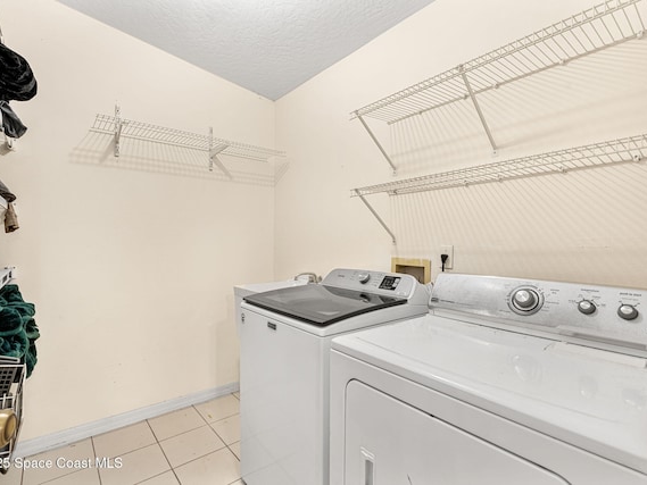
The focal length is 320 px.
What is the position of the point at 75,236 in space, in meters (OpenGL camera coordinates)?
(-1.55, 0.04, -2.08)

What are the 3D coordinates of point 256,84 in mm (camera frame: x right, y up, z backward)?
(-564, 1337, -2757)

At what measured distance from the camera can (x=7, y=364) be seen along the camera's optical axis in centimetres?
123

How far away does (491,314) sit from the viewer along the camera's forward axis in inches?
48.2

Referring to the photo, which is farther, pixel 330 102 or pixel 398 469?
pixel 330 102

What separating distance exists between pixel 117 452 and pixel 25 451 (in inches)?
19.5

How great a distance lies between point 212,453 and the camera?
199cm

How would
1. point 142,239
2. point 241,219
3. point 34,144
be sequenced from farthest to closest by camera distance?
point 241,219 → point 142,239 → point 34,144

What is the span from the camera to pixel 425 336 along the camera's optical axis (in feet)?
3.70

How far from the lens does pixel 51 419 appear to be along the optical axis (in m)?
2.02

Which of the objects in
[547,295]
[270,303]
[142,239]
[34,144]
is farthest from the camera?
[142,239]

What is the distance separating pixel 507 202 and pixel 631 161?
0.44 metres

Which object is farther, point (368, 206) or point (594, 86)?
point (368, 206)

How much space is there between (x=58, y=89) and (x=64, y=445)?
219 centimetres

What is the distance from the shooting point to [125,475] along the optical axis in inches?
71.5

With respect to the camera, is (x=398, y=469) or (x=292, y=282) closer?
(x=398, y=469)

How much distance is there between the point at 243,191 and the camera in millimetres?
2827

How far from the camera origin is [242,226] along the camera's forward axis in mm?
2823

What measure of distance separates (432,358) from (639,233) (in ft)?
3.01

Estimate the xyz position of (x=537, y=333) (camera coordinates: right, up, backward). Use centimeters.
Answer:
(74, -32, -110)

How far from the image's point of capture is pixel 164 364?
2.42m

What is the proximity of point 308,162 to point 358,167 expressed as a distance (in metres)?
0.58

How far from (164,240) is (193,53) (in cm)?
138
